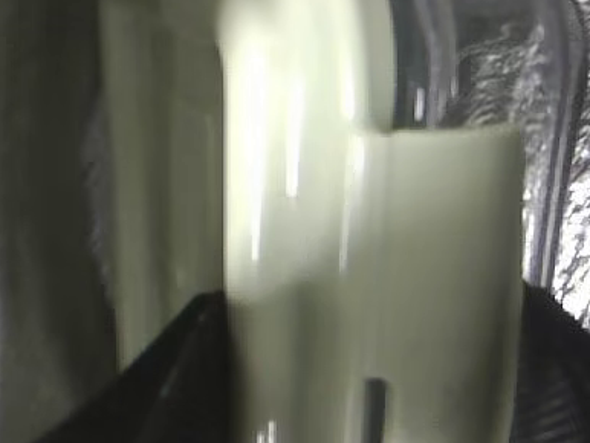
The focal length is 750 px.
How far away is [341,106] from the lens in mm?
83

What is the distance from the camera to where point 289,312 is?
0.097 m

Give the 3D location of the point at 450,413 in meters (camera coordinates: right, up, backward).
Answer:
(0.020, -0.024, -0.096)

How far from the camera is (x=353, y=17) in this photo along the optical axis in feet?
0.264

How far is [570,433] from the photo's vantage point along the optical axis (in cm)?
8.7

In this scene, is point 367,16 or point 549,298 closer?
point 367,16

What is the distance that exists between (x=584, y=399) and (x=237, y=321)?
0.048m

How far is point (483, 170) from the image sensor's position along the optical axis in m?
0.084

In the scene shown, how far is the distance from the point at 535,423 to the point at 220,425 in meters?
0.044

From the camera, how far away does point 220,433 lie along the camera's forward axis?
11.0 cm

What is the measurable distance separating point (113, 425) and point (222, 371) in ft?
0.091

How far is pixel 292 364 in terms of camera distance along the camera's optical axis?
0.100 metres

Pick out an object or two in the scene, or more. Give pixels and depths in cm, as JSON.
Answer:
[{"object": "lunch box", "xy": [343, 303], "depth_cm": 9.1}]

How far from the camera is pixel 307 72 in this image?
8.6 cm

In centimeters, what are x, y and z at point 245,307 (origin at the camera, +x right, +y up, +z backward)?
(-0.7, -1.2, -10.4)
